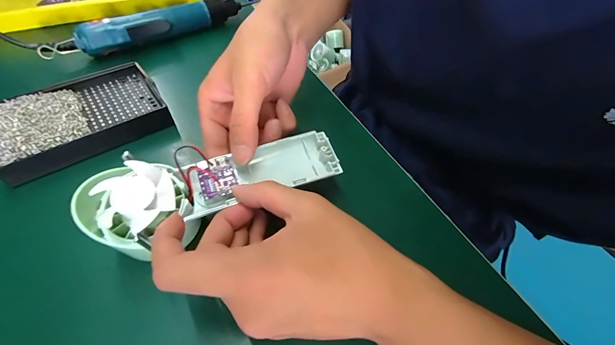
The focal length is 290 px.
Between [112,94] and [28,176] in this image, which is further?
[112,94]

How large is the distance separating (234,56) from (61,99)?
0.20 metres

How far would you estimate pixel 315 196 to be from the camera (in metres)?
0.18

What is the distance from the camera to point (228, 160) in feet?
0.73

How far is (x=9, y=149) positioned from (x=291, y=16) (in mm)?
253

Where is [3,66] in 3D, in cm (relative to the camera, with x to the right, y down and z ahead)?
(-37.1, -13.0, 35.2)

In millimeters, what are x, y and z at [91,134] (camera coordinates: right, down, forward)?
(-188, -33, 250)

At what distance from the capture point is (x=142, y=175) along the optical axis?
0.631 ft

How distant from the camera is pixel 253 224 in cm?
21.2

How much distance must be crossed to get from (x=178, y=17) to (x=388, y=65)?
0.28 meters

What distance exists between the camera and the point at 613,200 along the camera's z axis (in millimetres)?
196

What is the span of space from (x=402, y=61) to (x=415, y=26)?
0.04m

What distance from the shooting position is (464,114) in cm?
26.9

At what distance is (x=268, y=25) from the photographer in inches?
8.64

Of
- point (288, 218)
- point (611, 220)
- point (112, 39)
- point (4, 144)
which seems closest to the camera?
point (288, 218)

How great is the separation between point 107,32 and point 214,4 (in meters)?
0.14

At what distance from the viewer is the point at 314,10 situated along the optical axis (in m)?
0.26

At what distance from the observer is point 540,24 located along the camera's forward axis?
0.593 feet

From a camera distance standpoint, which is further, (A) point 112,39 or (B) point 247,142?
(A) point 112,39

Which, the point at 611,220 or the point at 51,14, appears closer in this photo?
the point at 611,220

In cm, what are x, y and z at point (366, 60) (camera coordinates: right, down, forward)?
(6.7, -12.9, 33.0)

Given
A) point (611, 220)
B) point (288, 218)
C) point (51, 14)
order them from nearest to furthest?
1. point (288, 218)
2. point (611, 220)
3. point (51, 14)

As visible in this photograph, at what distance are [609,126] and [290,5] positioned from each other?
242 mm
